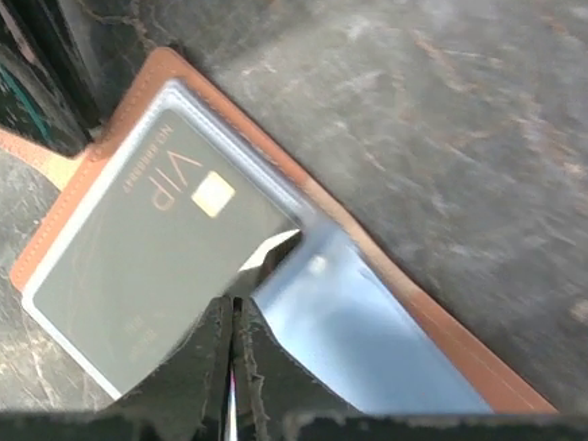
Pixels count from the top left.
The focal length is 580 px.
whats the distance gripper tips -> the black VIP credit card roughly 3.4 centimeters
